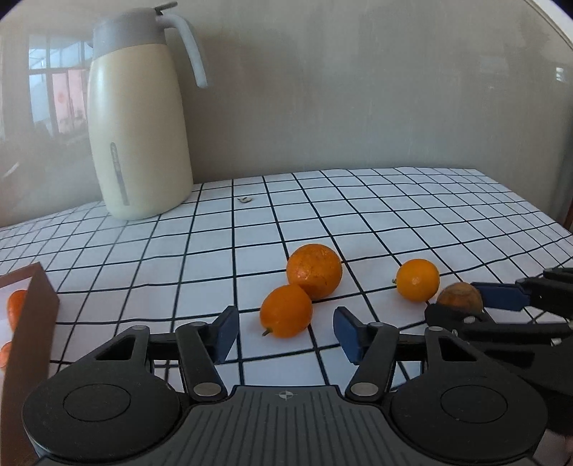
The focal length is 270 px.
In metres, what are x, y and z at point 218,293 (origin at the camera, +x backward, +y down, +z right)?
(-0.201, 0.035, -0.052)

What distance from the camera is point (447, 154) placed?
18.18 inches

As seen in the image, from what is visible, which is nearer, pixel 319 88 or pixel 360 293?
pixel 360 293

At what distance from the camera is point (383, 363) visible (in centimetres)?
7.2

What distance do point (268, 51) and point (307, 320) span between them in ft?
1.231

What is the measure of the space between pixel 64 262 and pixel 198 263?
7.10 inches

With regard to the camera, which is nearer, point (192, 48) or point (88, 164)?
point (192, 48)

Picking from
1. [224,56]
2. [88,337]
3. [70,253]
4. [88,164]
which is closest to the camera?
[88,337]

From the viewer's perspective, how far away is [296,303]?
0.520 feet

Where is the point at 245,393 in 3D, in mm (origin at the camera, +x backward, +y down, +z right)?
(-60, 36, -10)

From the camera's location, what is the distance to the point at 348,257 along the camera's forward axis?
0.234 metres

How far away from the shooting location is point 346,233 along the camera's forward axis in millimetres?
268

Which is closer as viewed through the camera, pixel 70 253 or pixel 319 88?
pixel 70 253

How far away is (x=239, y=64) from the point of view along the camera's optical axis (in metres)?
0.326

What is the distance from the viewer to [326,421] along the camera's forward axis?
5.0cm

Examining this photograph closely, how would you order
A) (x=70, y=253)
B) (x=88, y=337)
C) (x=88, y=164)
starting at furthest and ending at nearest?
(x=88, y=164) → (x=70, y=253) → (x=88, y=337)

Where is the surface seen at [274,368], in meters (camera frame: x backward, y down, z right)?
(-0.147, 0.071, -0.007)

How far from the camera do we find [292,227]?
27.8 centimetres

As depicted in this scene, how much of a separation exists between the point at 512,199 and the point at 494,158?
0.211 metres

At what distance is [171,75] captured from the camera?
0.256 metres

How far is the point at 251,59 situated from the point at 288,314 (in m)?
0.364

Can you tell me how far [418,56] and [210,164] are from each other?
1.368 ft

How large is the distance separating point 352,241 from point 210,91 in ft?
0.985
